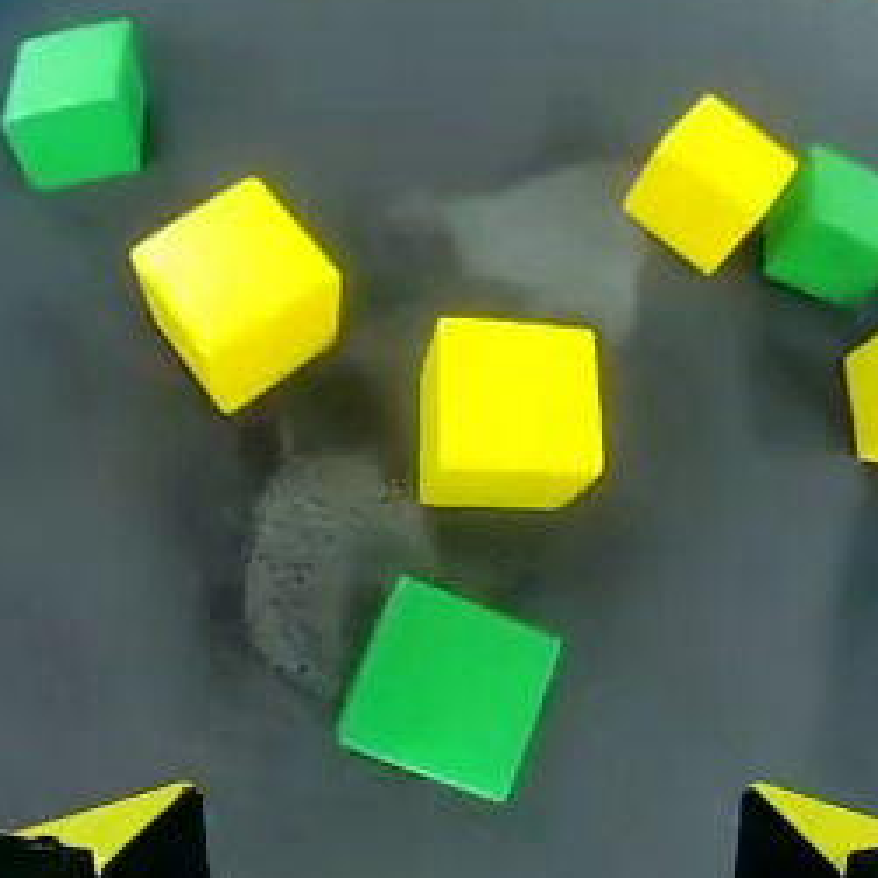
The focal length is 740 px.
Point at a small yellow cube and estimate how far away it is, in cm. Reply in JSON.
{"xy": [512, 390], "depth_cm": 12.7}
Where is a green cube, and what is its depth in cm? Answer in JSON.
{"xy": [449, 687], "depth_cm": 11.8}
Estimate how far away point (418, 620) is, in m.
0.119
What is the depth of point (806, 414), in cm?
17.6
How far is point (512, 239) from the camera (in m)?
0.168
